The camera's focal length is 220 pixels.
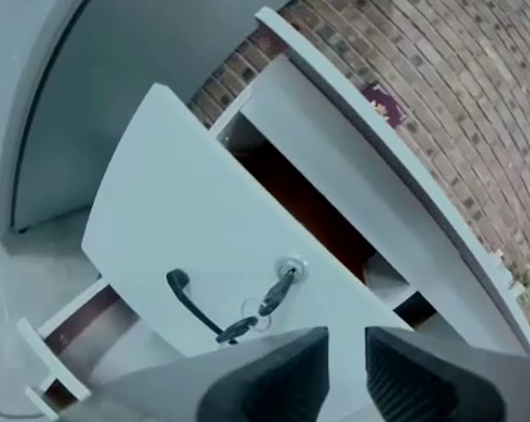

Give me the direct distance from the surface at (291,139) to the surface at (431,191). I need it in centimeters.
15.2

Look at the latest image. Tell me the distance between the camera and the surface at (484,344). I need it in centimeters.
22.3

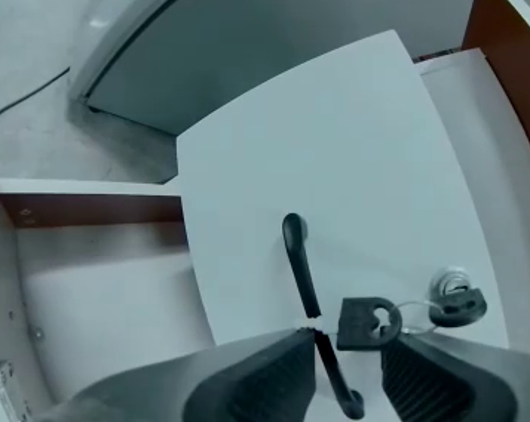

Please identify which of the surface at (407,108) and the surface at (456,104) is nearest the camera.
surface at (407,108)

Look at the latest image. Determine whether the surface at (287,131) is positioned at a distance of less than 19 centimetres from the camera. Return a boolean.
true

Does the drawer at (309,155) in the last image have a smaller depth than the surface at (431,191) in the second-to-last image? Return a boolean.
true

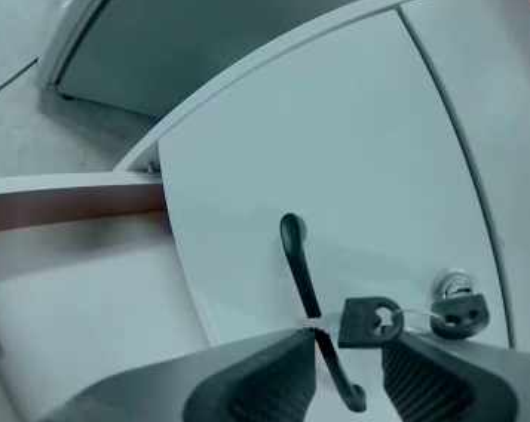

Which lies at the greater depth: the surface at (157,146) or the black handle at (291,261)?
surface at (157,146)

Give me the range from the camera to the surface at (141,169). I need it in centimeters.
21.3

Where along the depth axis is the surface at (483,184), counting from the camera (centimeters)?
5.9

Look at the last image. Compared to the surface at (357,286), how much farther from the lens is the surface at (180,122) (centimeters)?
6.6

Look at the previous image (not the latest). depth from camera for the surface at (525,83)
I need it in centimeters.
6.6

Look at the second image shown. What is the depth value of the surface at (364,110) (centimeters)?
9.6

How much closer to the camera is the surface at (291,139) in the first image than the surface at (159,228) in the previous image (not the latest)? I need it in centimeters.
7.2

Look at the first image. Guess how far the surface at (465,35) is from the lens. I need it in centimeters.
46.1

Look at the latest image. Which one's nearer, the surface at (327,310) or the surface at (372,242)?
surface at (372,242)

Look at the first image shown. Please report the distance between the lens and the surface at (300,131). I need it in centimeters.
23.2

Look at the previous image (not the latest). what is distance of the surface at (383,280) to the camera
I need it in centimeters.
10.1

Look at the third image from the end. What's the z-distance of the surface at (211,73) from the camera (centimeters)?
70.9

